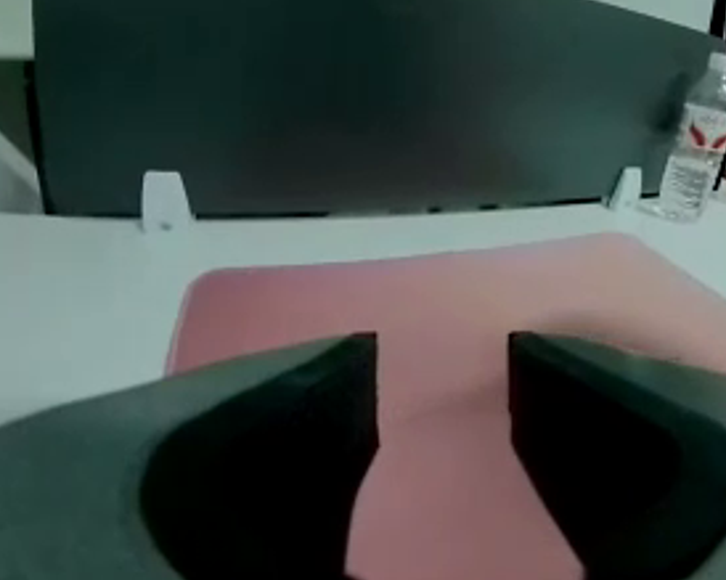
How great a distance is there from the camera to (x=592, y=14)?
0.966ft

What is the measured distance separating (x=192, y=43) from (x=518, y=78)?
0.30 meters

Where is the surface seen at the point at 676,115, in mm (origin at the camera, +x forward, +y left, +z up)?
(392, -416, 205)

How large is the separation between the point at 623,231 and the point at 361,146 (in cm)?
32.3

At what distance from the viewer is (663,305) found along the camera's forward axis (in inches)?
11.86

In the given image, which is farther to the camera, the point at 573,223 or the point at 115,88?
the point at 573,223

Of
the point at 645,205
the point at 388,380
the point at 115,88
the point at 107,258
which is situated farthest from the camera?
the point at 645,205

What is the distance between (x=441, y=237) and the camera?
395 mm

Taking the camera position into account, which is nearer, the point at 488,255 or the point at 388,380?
the point at 388,380

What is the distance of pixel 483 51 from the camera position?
309mm

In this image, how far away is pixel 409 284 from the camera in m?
0.33

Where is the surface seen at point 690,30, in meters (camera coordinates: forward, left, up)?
(0.317, -0.406, 0.296)

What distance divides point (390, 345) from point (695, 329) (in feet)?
0.81

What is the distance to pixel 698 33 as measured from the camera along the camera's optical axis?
320 millimetres

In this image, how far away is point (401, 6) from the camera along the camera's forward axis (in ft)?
0.90

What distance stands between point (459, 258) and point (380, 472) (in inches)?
8.16

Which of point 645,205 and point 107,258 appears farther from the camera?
point 645,205

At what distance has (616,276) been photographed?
0.34m

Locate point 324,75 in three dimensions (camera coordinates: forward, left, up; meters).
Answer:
(0.307, 0.039, 0.176)

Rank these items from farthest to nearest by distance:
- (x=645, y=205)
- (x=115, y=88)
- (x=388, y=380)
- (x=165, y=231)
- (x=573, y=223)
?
(x=645, y=205)
(x=573, y=223)
(x=165, y=231)
(x=115, y=88)
(x=388, y=380)

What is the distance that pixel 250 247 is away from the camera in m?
0.36

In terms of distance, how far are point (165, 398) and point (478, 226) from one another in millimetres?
386

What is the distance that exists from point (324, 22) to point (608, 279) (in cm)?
34.4
